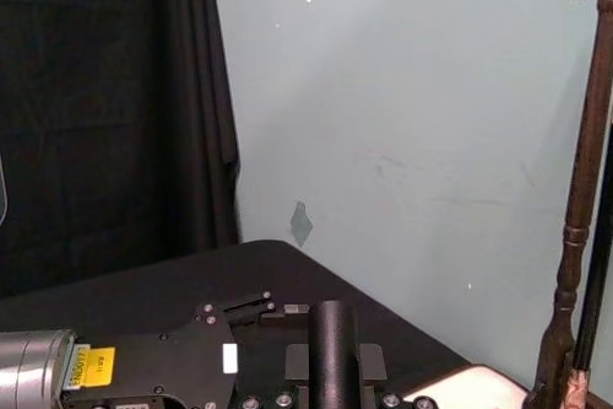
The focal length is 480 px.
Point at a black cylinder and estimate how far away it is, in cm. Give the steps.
Pixel: (332, 354)
Edge pixels: (309, 380), (359, 380)
Span in the image = 359 - 309 = 50 px
True span ≈ 1.6 cm
Depth = focal length × true span / span in the image = 480 × 1.6 / 50 = 15.4 cm
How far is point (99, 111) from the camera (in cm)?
82.7
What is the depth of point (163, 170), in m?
0.920
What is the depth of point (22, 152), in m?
0.769
